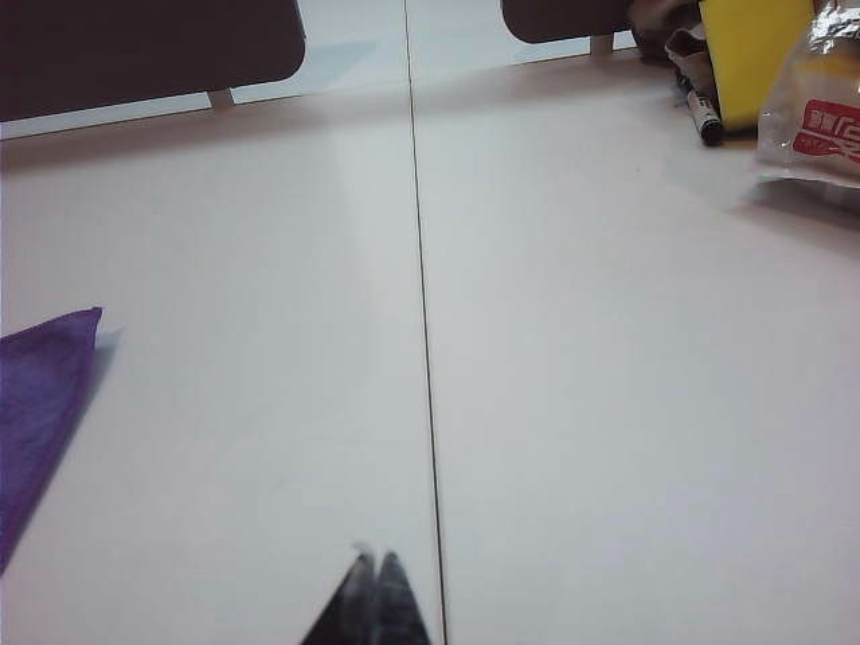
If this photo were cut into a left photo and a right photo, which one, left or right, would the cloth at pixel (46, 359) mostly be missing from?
right
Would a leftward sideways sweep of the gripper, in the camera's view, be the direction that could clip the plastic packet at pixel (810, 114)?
no
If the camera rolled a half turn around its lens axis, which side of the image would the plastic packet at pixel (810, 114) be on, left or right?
left
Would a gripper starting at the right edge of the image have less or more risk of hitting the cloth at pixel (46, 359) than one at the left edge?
less
